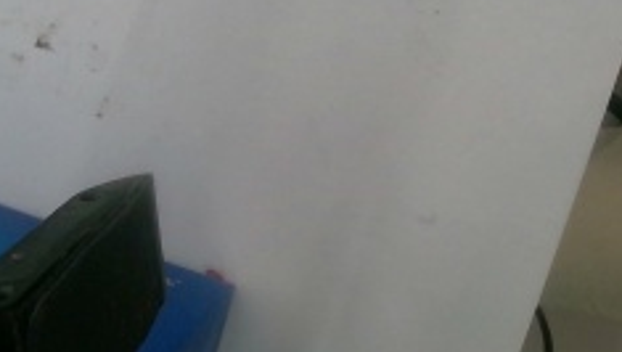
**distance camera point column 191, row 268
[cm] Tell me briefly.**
Close to 28.6 cm.

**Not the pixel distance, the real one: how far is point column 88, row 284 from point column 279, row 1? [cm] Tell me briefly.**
21.8 cm or so.

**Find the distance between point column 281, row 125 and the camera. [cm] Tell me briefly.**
Close to 27.7 cm.

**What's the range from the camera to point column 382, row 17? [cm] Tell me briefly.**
I'd say 26.9 cm.

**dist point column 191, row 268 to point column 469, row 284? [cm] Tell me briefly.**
Around 13.5 cm, point to point.

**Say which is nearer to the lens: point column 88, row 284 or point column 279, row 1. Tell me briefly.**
Point column 88, row 284 is closer to the camera.

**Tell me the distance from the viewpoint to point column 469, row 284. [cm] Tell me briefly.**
Its depth is about 27.3 cm.

